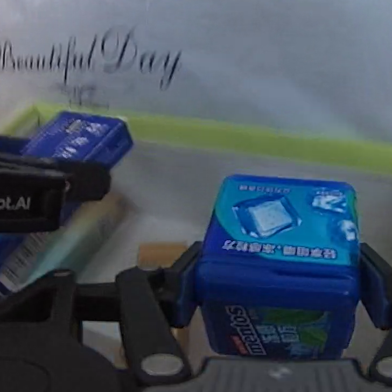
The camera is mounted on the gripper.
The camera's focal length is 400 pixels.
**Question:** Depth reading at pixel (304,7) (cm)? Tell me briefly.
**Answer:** From where the picture was taken, pixel (304,7) is about 16.7cm away.

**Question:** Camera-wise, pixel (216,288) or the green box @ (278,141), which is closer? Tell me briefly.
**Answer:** Depth-wise, of pixel (216,288) and the green box @ (278,141), the nearer is pixel (216,288).

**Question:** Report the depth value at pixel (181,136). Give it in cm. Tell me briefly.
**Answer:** Pixel (181,136) lies at roughly 23.8cm from the camera.

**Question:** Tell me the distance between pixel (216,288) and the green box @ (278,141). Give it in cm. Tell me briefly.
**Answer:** Straight-line distance, pixel (216,288) to the green box @ (278,141): 12.1cm.

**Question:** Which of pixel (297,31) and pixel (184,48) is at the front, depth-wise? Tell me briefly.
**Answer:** Pixel (297,31) and pixel (184,48) differ in depth, and the closer of them is pixel (297,31).

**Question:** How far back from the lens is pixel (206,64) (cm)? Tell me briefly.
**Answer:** Seen from the camera, pixel (206,64) lies at a depth of 20.8cm.

